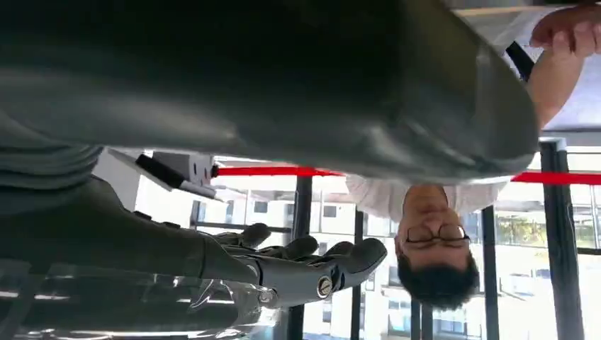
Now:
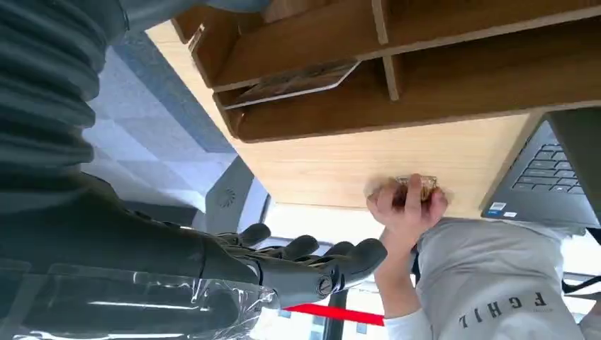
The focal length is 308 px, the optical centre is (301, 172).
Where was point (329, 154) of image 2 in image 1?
out of view
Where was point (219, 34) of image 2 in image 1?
out of view
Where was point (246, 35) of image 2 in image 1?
out of view
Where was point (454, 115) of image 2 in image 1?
out of view
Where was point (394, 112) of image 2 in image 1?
out of view
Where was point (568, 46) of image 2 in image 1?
out of view
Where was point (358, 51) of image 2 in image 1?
out of view
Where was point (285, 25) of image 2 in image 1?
out of view
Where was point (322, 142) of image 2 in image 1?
out of view
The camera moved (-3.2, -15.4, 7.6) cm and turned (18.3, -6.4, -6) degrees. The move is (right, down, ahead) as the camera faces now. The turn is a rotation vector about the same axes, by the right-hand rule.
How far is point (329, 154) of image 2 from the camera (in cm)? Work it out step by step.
In image 1: out of view, so can't triangulate
Estimated depth ≈ 44.3 cm
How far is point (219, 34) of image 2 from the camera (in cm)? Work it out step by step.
In image 1: out of view, so can't triangulate
Estimated depth ≈ 18.3 cm
